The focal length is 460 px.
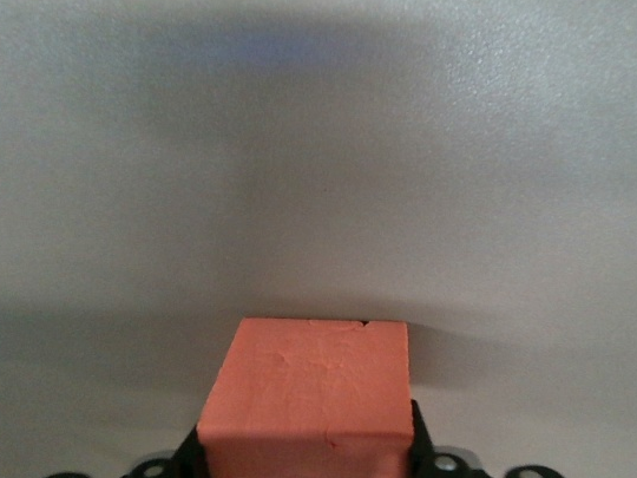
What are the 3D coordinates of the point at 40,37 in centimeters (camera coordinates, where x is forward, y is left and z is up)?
(14.7, 8.5, 6.2)

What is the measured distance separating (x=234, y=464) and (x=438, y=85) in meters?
0.125

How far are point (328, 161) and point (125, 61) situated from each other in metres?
0.070

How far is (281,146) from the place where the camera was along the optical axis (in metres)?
0.150

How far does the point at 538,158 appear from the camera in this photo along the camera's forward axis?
14.2 cm

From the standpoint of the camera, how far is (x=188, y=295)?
173 mm

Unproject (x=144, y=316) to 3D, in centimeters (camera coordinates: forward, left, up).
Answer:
(17.9, 6.7, -3.0)

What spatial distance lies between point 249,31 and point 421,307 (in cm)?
10.8

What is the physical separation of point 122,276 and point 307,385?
8.4cm

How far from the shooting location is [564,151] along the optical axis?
0.141 metres

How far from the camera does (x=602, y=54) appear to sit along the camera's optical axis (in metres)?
0.130

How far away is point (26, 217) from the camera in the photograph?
0.169m

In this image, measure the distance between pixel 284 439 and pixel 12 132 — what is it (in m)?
0.134

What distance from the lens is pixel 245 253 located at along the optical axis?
0.165 meters

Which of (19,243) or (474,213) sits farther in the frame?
(19,243)

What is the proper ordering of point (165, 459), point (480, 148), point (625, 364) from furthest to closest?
point (625, 364) → point (480, 148) → point (165, 459)

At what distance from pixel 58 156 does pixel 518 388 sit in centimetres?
18.8

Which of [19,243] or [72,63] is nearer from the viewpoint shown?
[72,63]

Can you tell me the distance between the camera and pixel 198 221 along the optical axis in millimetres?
162

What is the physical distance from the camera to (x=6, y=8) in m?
0.145

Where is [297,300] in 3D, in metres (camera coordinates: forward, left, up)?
(0.169, 0.007, -0.023)

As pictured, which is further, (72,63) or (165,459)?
(72,63)

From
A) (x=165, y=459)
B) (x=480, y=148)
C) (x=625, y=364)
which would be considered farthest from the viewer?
(x=625, y=364)
